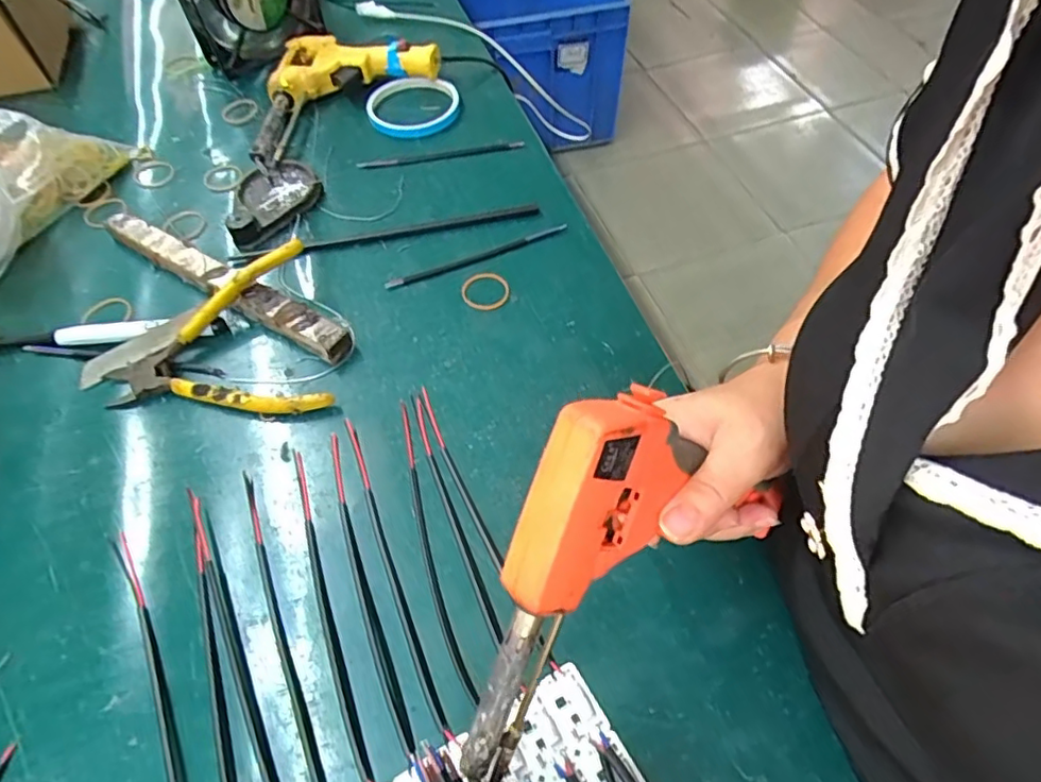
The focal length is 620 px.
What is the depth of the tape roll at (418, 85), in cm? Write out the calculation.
Edge pixels: (365, 108), (460, 108)
True size across the line of sight: about 8.9 cm
Size in pixels = 460 - 365 = 95 px
Distance = focal length * true size / size in pixels = 620 * 8.9 / 95 = 58.1 cm
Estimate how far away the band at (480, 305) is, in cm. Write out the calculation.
Edge pixels: (460, 292), (510, 292)
True size across the line of sight: about 3.6 cm
Size in pixels = 510 - 460 = 50 px
Distance = focal length * true size / size in pixels = 620 * 3.6 / 50 = 44.6 cm
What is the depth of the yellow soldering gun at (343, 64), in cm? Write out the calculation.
Edge pixels: (250, 153), (439, 47)
True size across the line of sight: about 19.6 cm
Size in pixels = sqrt((439 - 250)^2 + (153 - 47)^2) = 217 px
Distance = focal length * true size / size in pixels = 620 * 19.6 / 217 = 56.0 cm
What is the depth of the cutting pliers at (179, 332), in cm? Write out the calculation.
Edge pixels: (109, 404), (334, 403)
True size across the line of sight: about 15.2 cm
Size in pixels = sqrt((334 - 109)^2 + (404 - 403)^2) = 225 px
Distance = focal length * true size / size in pixels = 620 * 15.2 / 225 = 41.9 cm
